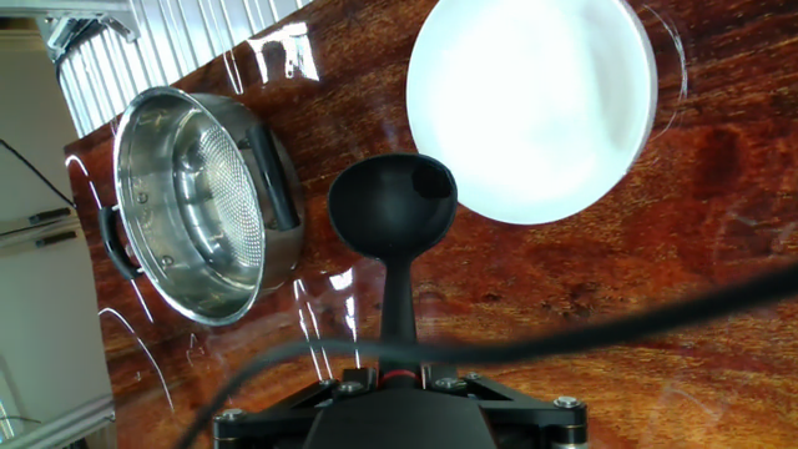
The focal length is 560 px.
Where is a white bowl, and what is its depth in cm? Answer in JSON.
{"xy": [535, 101], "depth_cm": 46.8}
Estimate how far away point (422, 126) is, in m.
0.457
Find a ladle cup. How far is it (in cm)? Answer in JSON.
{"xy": [389, 205], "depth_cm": 31.6}
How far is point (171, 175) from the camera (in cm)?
77.0
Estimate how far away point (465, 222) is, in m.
0.551
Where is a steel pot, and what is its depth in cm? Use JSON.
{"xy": [193, 198], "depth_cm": 77.1}
